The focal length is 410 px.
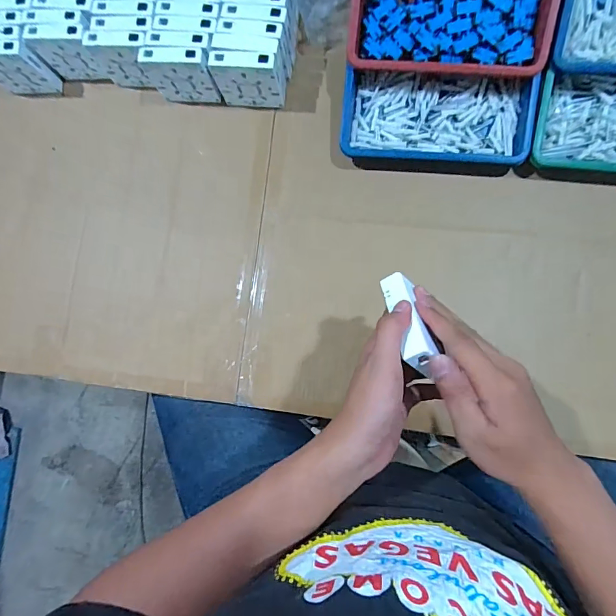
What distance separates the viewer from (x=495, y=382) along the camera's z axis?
305mm

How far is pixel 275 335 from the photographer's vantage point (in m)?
0.56

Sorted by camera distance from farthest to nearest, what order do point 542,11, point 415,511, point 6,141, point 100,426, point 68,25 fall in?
point 100,426 → point 6,141 → point 68,25 → point 542,11 → point 415,511

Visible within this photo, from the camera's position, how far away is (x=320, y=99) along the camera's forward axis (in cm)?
57.6

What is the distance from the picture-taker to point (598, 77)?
499mm

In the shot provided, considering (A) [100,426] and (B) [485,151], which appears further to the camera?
(A) [100,426]

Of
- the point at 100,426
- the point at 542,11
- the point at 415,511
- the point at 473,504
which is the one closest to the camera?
the point at 415,511

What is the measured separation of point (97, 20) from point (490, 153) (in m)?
0.54

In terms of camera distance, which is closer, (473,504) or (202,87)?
(473,504)

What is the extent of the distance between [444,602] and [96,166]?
67.2cm

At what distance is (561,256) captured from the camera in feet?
1.69

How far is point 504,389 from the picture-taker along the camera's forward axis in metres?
0.30

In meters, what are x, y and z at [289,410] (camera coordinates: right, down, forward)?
(-0.025, 0.137, 0.544)

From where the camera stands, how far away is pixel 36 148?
61.8 centimetres

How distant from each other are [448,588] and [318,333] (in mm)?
335

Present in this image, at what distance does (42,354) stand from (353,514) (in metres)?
0.52

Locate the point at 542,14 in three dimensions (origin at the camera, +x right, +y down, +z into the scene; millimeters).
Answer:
(269, -337, 466)

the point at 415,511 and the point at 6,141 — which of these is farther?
the point at 6,141

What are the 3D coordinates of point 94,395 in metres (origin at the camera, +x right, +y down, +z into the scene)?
(-0.703, 0.289, 1.338)

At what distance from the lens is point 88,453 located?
4.351 ft

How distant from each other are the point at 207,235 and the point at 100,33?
0.946 feet

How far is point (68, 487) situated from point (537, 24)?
161.3cm

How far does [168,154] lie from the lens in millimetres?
609
